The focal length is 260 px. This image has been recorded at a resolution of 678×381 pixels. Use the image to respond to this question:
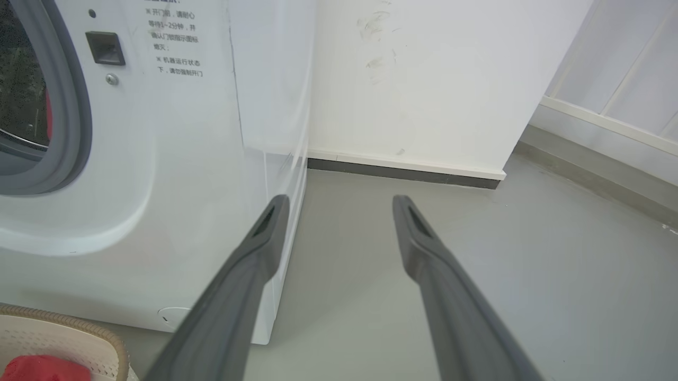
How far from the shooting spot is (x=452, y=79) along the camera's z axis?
72.6cm

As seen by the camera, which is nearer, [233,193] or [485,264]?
[233,193]

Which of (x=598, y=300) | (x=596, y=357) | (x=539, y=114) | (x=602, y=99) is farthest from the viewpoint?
(x=539, y=114)

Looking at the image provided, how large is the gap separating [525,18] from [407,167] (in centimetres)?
49.7

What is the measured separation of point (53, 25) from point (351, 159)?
76.5 centimetres

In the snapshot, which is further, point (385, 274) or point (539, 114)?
point (539, 114)

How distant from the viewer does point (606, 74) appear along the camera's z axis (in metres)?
1.027

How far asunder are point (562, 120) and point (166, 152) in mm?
1591

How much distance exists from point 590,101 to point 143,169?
1599mm

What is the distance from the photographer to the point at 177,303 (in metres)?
0.368

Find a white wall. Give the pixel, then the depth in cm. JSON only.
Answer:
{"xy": [424, 79], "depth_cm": 73.1}

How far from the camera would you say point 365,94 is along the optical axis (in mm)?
769

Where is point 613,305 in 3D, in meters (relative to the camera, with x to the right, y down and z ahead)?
(0.668, 0.285, 0.590)

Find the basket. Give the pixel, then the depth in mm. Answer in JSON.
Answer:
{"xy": [69, 330], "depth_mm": 333}

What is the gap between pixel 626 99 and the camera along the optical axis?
3.311ft

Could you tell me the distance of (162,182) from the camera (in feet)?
0.747

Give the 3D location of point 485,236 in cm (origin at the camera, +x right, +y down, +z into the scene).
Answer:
(42.9, 14.1, 74.4)

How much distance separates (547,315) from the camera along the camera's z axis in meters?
0.564

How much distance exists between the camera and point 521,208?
0.858 meters
